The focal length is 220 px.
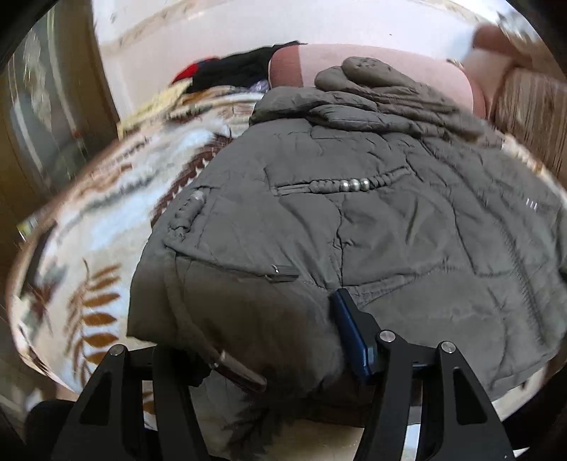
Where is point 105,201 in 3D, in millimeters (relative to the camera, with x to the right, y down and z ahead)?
(-281, -58, 259)

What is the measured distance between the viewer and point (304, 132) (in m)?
0.245

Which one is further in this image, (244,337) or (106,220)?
(106,220)

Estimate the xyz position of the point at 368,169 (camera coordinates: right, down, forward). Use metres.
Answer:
(0.076, -0.060, 0.176)

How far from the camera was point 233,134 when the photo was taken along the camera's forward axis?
0.333 m

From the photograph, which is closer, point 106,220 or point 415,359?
point 415,359

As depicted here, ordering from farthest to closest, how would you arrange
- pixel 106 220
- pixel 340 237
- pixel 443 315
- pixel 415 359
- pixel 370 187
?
1. pixel 106 220
2. pixel 370 187
3. pixel 340 237
4. pixel 443 315
5. pixel 415 359

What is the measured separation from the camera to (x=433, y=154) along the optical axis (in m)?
0.210

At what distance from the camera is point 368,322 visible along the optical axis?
0.261 feet

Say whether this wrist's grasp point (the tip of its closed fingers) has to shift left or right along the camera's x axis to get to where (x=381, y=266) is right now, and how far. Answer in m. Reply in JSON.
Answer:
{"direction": "right", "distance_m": 0.054}

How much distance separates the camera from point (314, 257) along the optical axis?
4.73 inches

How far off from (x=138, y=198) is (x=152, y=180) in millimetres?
39

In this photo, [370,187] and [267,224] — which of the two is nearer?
[267,224]

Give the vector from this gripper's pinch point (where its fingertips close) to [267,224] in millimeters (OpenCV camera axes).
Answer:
(-9, -43, 7)

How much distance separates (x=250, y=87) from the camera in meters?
0.593

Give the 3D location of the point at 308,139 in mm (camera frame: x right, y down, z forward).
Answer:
(29, -109, 226)

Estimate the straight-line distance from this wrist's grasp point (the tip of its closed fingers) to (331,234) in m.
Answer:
0.048

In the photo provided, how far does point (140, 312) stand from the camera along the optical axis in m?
0.074

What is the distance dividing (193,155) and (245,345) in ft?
0.869

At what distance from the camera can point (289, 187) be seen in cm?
16.8

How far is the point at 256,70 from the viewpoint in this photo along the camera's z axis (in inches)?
23.05

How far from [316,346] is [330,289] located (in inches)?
1.41

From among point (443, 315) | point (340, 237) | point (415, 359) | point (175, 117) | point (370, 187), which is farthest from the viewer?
point (175, 117)

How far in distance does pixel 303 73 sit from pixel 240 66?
0.255 metres

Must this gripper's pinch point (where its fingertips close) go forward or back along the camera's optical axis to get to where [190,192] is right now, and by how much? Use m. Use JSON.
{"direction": "forward", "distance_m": 0.023}

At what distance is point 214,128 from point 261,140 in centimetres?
14.6

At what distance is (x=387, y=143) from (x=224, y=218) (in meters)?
0.204
